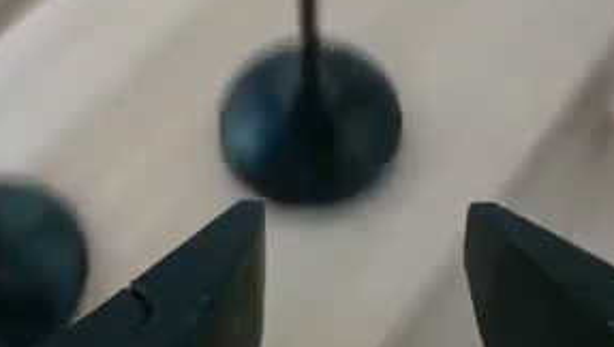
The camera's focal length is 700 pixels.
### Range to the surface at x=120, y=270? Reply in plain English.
24.8 cm, roughly.

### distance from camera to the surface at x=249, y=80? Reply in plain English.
It's 25.3 cm away.

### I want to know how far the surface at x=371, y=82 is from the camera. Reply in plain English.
It's about 26.2 cm away.

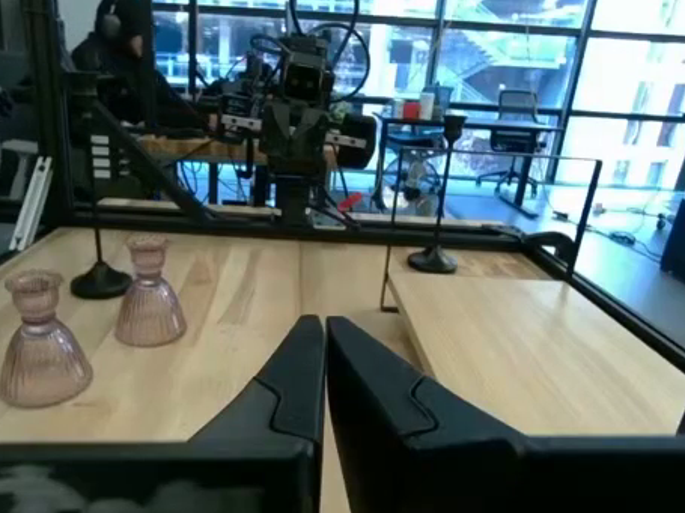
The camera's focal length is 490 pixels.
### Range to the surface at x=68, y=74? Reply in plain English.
66.0 cm, roughly.

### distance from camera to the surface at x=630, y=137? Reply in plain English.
It's 389.6 cm away.

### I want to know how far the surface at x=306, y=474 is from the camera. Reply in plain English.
It's about 3.5 cm away.

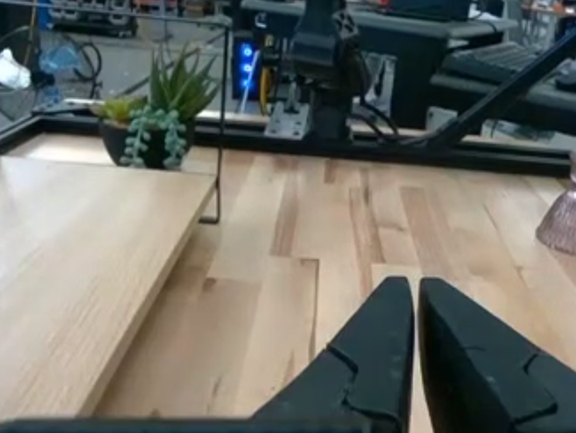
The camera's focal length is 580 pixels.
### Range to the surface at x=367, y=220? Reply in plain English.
57.2 cm, roughly.

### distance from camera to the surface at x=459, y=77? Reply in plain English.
It's 103.7 cm away.

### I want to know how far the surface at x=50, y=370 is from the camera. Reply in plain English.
It's about 30.1 cm away.

